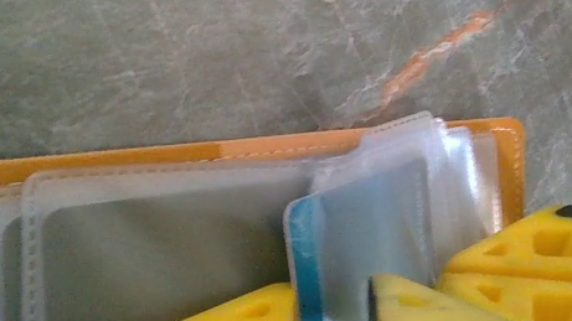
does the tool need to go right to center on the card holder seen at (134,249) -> no
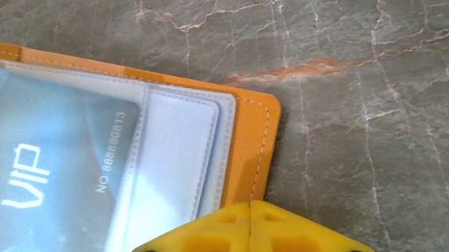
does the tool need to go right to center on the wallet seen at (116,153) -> no
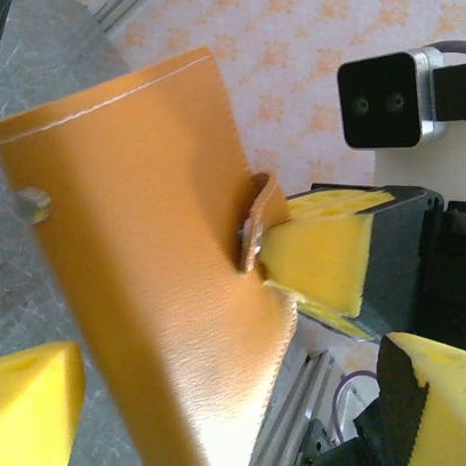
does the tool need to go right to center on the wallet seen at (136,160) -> no
